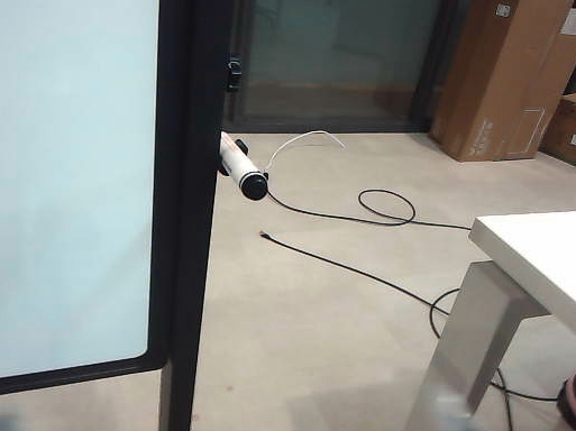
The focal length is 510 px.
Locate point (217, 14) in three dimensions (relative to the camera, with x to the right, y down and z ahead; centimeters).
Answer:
(-3.6, -10.3, 26.3)

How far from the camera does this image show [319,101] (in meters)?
2.667

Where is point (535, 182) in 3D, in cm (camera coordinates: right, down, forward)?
(127.2, -17.0, 268.1)

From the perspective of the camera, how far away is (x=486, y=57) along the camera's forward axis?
254.1 cm

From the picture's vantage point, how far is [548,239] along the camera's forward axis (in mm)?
483

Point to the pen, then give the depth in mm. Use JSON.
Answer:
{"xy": [243, 166], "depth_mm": 291}

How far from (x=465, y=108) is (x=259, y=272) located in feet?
5.422

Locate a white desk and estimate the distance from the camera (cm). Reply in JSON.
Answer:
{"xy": [566, 264], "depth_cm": 44.7}

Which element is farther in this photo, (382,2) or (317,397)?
(382,2)

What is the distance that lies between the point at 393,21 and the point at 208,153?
2536 millimetres

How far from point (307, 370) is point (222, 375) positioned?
0.210 meters

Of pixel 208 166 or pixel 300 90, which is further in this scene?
pixel 300 90

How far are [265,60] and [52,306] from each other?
2239 mm

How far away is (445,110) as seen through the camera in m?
2.814

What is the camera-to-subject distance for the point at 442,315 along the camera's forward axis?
1.542m

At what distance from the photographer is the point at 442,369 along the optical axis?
55.8cm

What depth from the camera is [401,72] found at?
9.091 ft

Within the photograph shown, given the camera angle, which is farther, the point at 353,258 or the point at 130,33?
the point at 353,258

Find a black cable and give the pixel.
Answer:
[380, 205]

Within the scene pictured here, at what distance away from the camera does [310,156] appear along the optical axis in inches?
97.20
